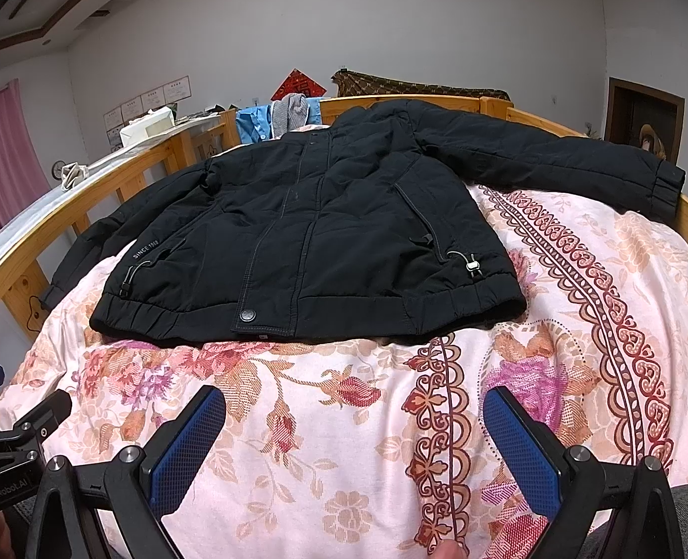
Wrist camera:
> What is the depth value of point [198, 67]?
1.86 meters.
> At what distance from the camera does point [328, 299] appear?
0.29 meters.
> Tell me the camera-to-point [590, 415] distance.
0.14 meters.
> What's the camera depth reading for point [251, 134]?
1.22 meters.
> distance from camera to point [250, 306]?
0.30 meters.
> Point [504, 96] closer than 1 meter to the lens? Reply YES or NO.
NO.
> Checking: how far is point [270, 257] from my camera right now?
0.34 meters.
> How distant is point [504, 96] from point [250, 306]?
2.54 meters.
